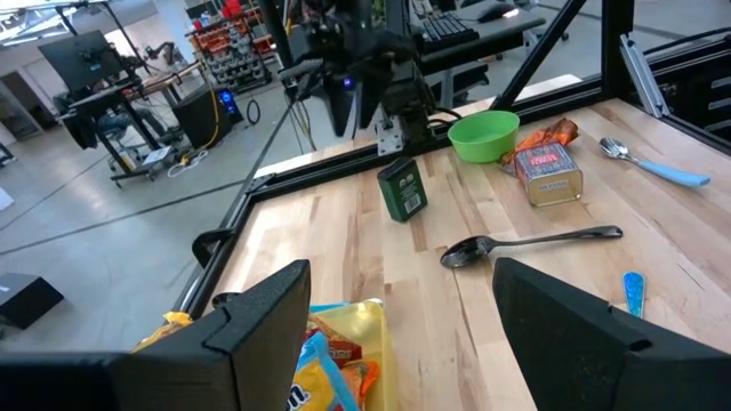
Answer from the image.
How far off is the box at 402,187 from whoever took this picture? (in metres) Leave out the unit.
0.54
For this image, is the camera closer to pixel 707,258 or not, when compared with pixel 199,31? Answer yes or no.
yes
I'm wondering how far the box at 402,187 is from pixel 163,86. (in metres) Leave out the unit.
5.06
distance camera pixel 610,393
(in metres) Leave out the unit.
0.06
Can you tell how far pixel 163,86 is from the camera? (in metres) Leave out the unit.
4.60
